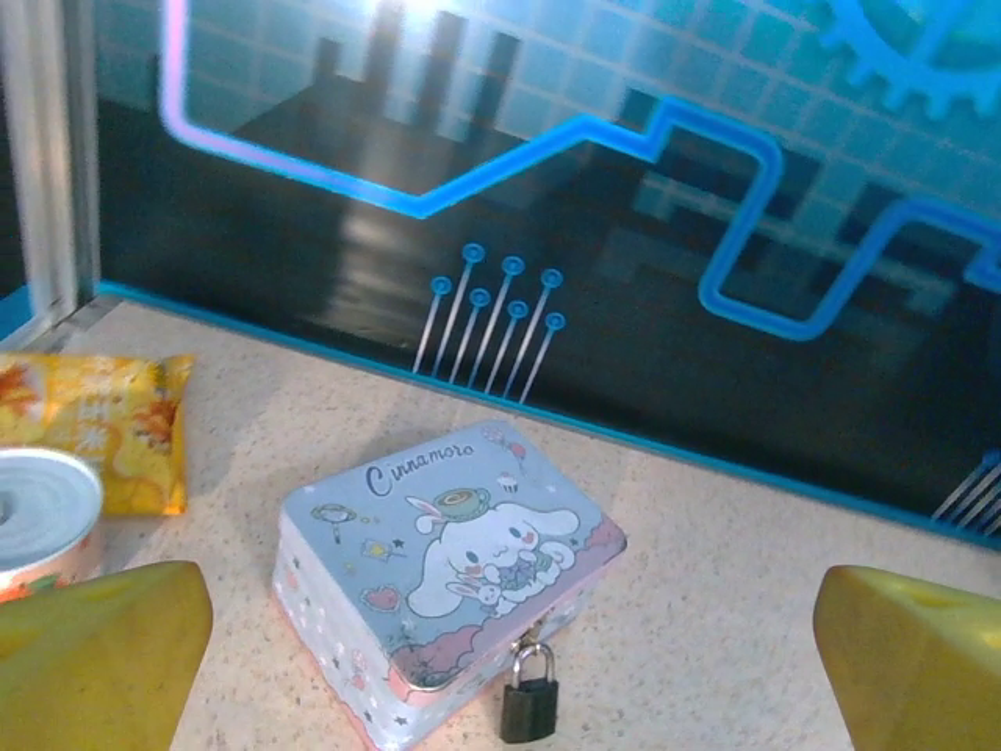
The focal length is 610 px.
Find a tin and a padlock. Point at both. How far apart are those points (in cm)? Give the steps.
Tin: at (440, 556), depth ≈ 32.1 cm
Padlock: at (529, 700), depth ≈ 32.5 cm
Offset across the image ≈ 9.2 cm
Depth offset = 32.5 − 32.1 = 0.4 cm
Straight-line distance = √(offset across the image² + depth offset²) = √(9.2² + 0.4²) = 9.2 cm
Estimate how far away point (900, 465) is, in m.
0.655
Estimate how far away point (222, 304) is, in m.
0.569
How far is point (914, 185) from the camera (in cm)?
49.7
